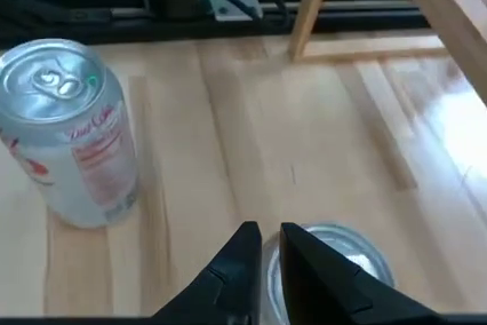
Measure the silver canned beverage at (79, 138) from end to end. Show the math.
Real span ≈ 12.1 cm
Opposite edges: (15, 48), (129, 207)
Span in pixels = sqrt((129 - 15)^2 + (207 - 48)^2) = 196 px
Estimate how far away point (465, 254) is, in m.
0.300
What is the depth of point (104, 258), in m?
0.259
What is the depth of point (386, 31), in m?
0.426
